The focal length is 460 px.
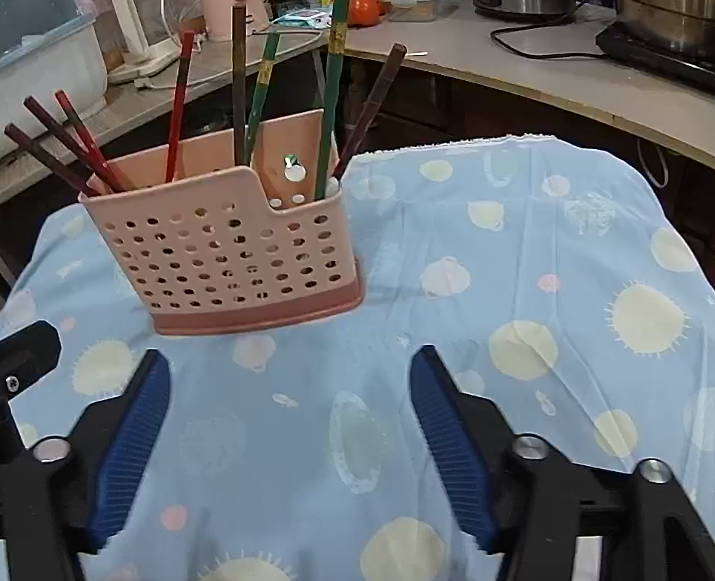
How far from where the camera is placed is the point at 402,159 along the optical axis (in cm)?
50.9

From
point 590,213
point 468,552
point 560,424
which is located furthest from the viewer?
point 590,213

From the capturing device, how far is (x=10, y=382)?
11.1cm

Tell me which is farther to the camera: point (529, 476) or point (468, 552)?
point (468, 552)

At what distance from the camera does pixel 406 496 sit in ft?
0.854

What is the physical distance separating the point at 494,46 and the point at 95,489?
0.859 m

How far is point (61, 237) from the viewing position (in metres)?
0.499

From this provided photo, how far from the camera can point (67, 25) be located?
0.559 m

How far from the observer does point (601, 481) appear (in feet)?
0.246

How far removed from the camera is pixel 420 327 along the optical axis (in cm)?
34.9

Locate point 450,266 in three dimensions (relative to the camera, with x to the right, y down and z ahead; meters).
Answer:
(0.080, -0.020, 0.390)

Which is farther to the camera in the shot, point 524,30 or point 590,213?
point 524,30

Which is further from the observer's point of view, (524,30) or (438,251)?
(524,30)

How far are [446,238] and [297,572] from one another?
296 mm

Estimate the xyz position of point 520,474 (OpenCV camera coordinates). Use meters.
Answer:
(0.031, 0.034, 0.077)

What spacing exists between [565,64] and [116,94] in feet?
2.762

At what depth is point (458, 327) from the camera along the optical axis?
0.342 meters

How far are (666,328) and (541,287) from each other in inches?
4.46

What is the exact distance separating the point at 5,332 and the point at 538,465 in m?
0.528

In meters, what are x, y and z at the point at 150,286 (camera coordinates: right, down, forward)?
(-0.165, -0.001, 0.344)

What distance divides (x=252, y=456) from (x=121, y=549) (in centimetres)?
11.5

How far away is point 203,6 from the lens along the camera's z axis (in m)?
0.872

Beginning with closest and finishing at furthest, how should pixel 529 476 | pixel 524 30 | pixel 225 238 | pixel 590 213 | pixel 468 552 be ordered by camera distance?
pixel 529 476 < pixel 468 552 < pixel 225 238 < pixel 590 213 < pixel 524 30
